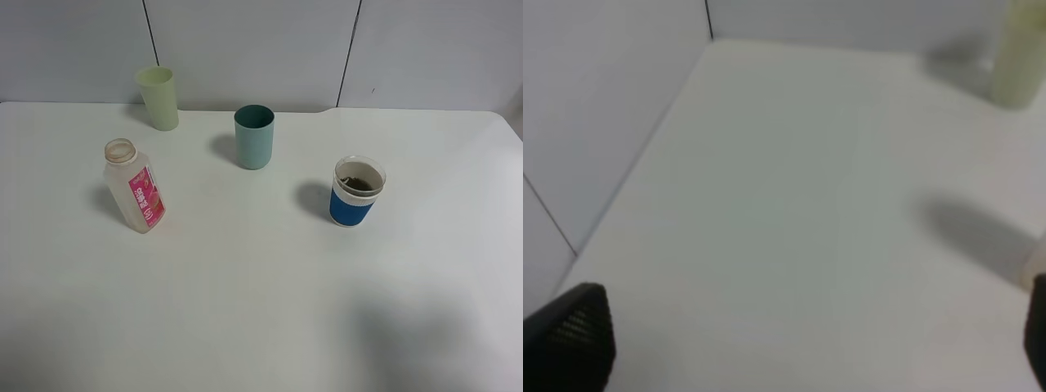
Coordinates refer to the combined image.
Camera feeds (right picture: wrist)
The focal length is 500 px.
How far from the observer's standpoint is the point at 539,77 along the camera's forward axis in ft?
1.364

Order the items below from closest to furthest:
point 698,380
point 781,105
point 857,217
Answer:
point 698,380 < point 857,217 < point 781,105

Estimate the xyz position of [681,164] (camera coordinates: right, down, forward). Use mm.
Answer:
(-111, -34, 543)

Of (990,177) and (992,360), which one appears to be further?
(990,177)

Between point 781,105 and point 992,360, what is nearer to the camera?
point 992,360

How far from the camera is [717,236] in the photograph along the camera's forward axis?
0.473 meters

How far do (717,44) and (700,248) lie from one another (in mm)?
383

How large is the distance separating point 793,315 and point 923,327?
10.7 cm

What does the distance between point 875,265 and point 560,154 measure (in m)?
0.300

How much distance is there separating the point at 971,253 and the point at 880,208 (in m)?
0.094

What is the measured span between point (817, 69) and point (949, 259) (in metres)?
0.341

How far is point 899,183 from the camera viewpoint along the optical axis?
52.3cm

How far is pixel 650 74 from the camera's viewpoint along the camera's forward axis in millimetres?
581

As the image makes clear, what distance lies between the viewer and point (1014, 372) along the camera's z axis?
0.384 m

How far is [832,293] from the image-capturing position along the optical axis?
430 mm

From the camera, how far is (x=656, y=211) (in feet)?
1.627

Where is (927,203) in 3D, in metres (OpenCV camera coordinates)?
(0.144, 0.008, 0.502)

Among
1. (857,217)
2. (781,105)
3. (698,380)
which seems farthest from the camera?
(781,105)

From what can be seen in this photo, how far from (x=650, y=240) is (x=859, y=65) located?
0.385 metres

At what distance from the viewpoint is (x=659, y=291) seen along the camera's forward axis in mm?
432

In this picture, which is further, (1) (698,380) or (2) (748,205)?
(2) (748,205)

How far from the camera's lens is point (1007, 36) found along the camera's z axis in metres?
0.559

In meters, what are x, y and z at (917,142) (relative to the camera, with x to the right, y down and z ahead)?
(0.151, -0.060, 0.569)
